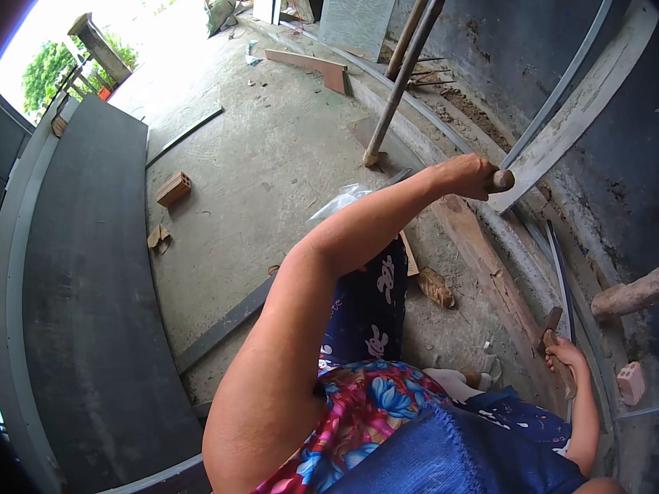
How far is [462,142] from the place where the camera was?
63.8 centimetres

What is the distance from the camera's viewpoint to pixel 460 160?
0.34m

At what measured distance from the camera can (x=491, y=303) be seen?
0.61 m

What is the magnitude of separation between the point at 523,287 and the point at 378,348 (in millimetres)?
542

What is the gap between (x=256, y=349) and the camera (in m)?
0.20

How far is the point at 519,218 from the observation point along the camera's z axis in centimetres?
55.6

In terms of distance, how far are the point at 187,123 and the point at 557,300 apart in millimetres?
1705

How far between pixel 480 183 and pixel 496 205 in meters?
0.30

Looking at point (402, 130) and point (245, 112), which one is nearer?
point (402, 130)

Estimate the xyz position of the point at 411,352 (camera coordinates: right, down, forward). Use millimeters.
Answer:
(225, 294, 637)

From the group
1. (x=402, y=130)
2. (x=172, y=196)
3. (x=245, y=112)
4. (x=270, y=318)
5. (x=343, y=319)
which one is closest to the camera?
(x=270, y=318)

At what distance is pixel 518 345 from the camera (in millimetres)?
526

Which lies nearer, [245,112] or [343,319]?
[343,319]

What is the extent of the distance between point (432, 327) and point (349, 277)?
0.41 m

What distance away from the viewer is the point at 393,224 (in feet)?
1.09

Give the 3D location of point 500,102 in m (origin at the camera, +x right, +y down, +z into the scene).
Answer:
(0.706, -0.615, 0.761)

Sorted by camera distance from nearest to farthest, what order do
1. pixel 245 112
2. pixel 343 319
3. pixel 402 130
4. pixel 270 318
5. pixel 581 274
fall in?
pixel 270 318 → pixel 343 319 → pixel 581 274 → pixel 402 130 → pixel 245 112

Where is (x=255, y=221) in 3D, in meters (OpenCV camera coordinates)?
(-0.255, -0.085, 0.846)

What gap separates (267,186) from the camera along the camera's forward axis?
2.871 feet

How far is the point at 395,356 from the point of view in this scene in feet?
1.38

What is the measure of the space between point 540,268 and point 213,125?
1.40 metres

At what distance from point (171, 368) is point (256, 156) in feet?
2.77
